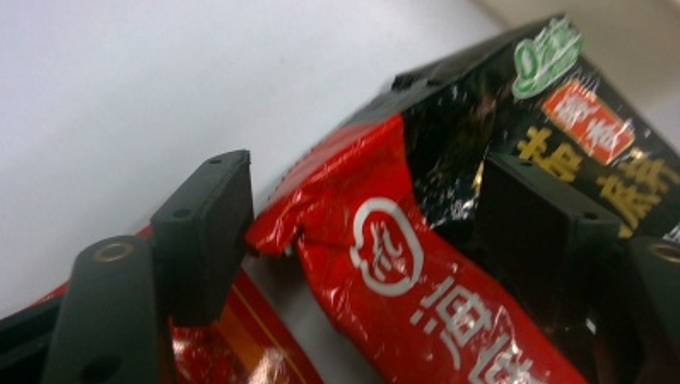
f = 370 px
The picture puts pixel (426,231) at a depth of 10 cm.
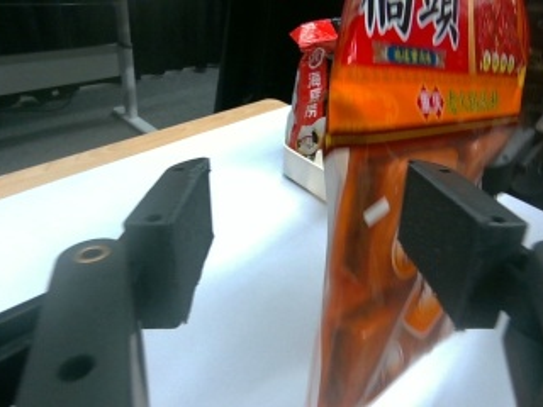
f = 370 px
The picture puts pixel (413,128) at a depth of 14 cm.
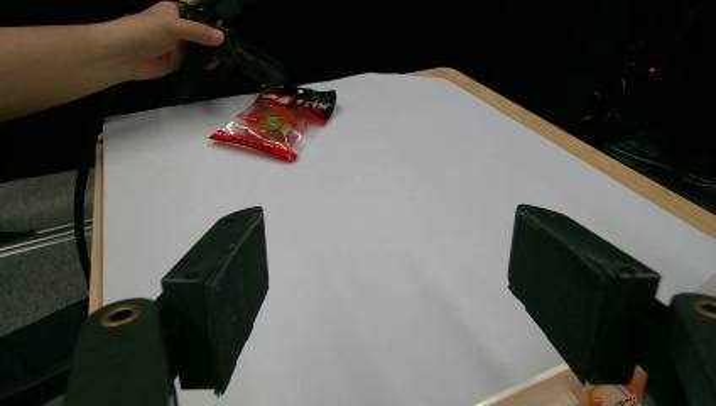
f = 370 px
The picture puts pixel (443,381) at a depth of 24 cm.
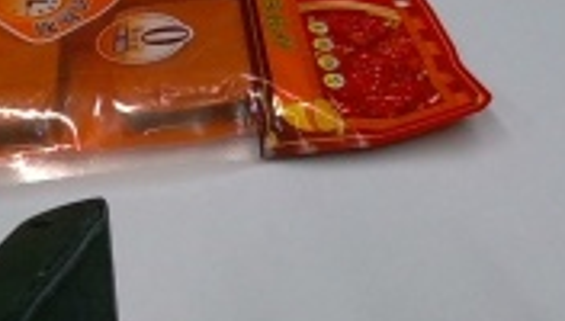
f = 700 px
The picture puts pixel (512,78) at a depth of 29 cm.
